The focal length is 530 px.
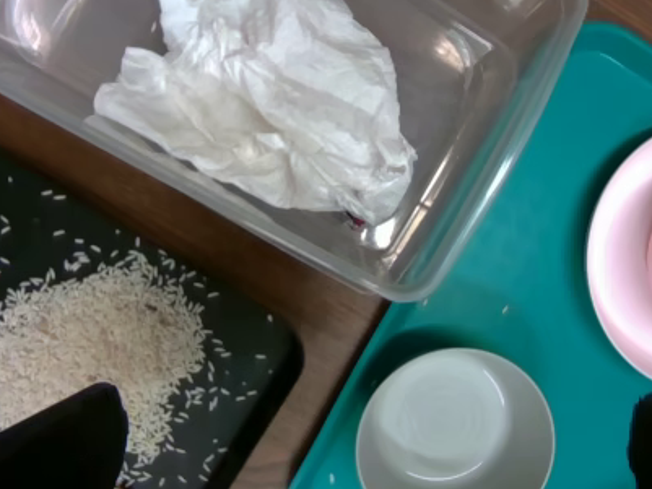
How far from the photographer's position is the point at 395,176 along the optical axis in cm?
28.5

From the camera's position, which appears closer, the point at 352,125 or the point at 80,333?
the point at 352,125

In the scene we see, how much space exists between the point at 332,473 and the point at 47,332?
8.05 inches

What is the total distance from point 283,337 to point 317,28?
193 millimetres

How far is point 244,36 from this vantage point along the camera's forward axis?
0.30m

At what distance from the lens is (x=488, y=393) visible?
0.35m

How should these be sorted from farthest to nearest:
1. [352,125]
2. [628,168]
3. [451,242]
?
[628,168]
[352,125]
[451,242]

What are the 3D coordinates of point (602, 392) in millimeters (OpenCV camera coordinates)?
(196, 105, 357)

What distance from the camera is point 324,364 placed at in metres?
0.36

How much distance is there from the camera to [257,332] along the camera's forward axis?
354mm

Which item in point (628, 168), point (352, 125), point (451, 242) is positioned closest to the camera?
point (451, 242)

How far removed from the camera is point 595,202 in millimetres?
349

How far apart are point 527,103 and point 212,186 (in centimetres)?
17.6

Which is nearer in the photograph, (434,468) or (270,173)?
(270,173)

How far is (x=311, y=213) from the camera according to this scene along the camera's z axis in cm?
33.4

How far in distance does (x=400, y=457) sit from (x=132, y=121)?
269mm

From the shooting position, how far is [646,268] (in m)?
0.34

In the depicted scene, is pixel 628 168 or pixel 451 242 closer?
pixel 451 242

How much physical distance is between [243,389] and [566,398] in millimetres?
223

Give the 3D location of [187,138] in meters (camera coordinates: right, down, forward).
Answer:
(-0.076, -0.059, 0.301)

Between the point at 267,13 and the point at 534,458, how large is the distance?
31.9 cm

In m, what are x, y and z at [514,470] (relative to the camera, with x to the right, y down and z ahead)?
(0.125, 0.150, 0.342)

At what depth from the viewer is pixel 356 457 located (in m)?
0.33
